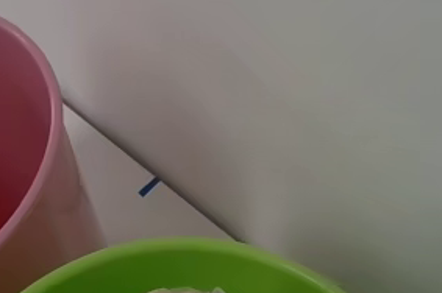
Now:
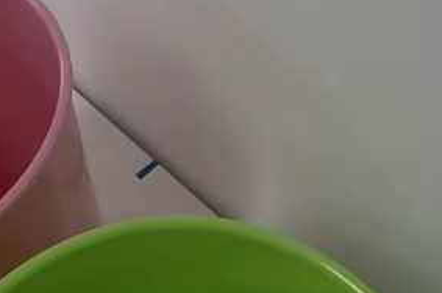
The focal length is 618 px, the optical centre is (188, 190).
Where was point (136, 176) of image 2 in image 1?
[139, 194]
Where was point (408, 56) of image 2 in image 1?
[381, 72]
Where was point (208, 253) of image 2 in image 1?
[198, 270]
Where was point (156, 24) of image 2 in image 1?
[147, 48]
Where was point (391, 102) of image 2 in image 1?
[370, 114]
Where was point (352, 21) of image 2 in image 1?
[326, 40]
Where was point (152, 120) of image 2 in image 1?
[150, 140]
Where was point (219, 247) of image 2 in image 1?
[208, 264]
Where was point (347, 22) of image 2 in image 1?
[322, 41]
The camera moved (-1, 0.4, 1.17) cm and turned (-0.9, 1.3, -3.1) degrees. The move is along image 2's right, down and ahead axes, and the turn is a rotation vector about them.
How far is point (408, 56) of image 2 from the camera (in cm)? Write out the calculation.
In image 1: (381, 72)
Lens distortion: small
With the camera's turn undone = (381, 72) rotated by (0.9, -1.3, 3.1) degrees = (373, 73)
Disparity in x = 373 - 408 = -35 px
Pixels from centre = 373 - 188 = 185 px
Depth = (focal length · move right - pixels from centre · move ahead) / disparity = (618 · (-1) - 185 · 1.17) / (-35) = (-618 - 216.45) / (-35) = -834.45 / (-35) = 23.8 cm
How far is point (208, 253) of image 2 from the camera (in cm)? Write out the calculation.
In image 1: (198, 270)
Lens distortion: small
With the camera's turn undone = (198, 270) rotated by (0.9, -1.3, 3.1) degrees = (180, 260)
Disparity in x = 180 - 208 = -28 px
Pixels from centre = 180 - 188 = -8 px
Depth = (focal length · move right - pixels from centre · move ahead) / disparity = (618 · (-1) - (-8) · 1.17) / (-28) = (-618 - (-9.36)) / (-28) = -608.64 / (-28) = 21.7 cm
